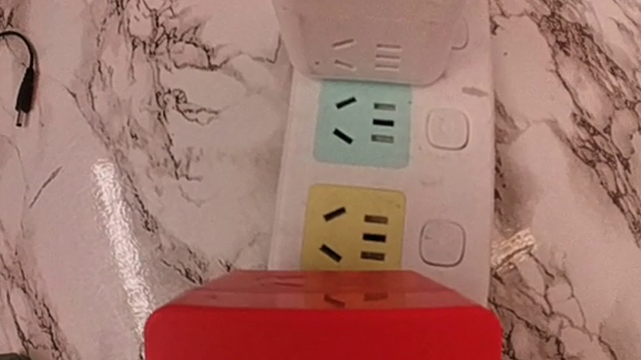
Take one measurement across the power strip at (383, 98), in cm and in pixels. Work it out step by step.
True size ~ 7.6 cm
Opposite edges: (293, 87), (493, 113)
Apparent size = sqrt((493 - 293)**2 + (113 - 87)**2) = 202 px
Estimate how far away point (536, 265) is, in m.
0.169
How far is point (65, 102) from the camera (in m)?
0.213
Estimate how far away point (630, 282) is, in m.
0.161
